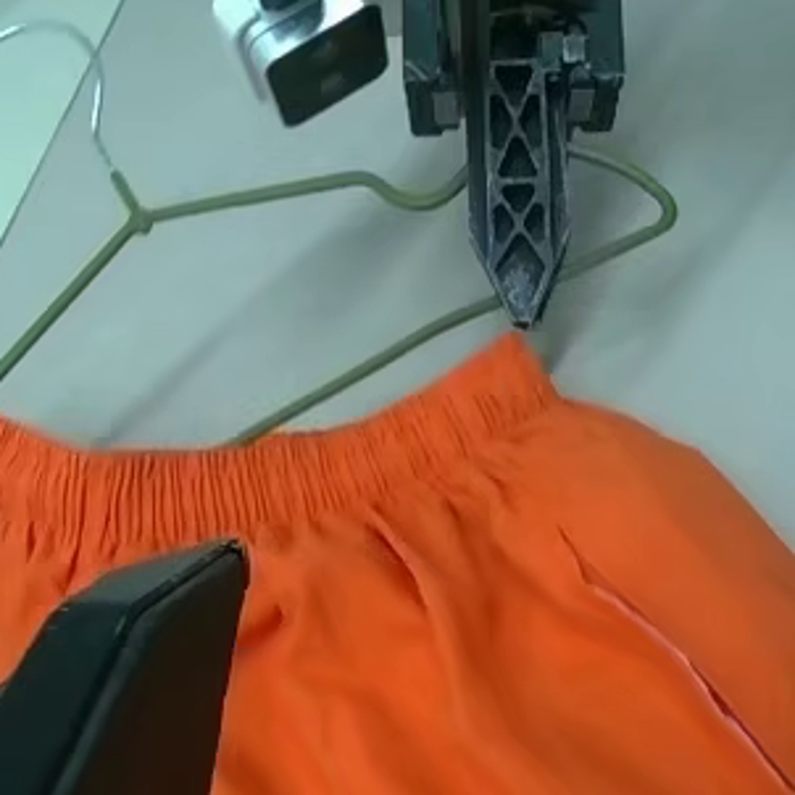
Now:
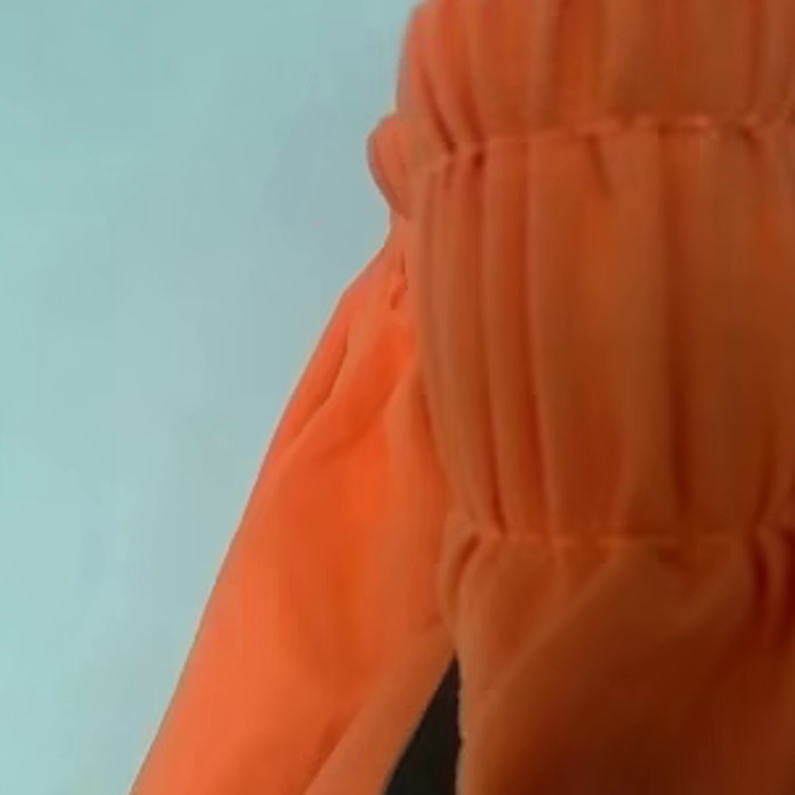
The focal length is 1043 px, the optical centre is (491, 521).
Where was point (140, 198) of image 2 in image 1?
hidden
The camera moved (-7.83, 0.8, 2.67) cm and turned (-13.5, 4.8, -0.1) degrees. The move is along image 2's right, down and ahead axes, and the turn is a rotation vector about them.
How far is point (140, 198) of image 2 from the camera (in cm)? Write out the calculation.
Same point in image 1: hidden, so can't triangulate
Depth: about 30.8 cm
